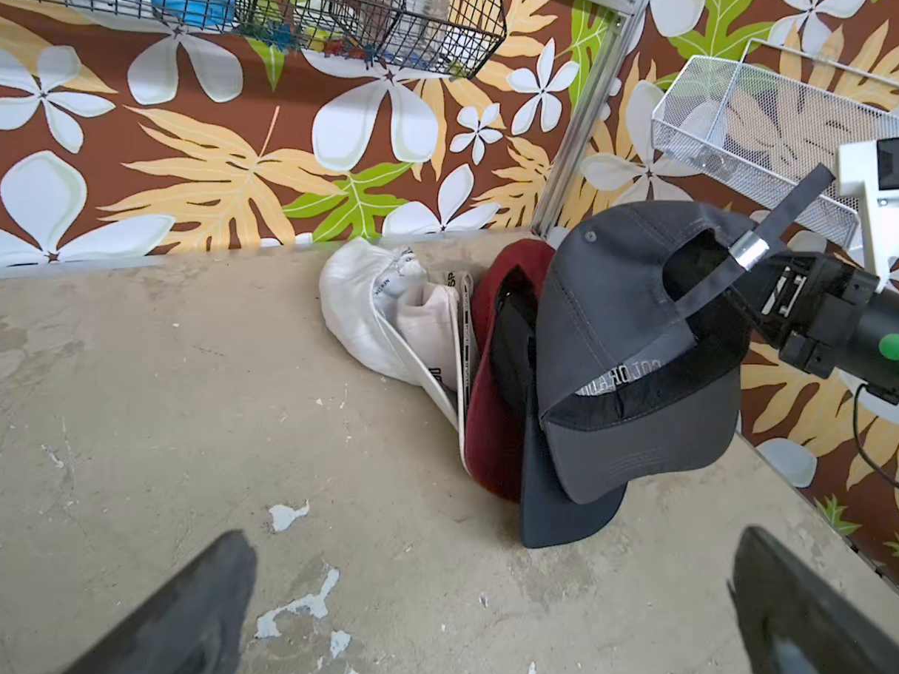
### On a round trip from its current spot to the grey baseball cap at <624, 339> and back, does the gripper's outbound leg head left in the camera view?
no

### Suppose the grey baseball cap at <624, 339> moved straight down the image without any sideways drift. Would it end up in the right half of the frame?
yes

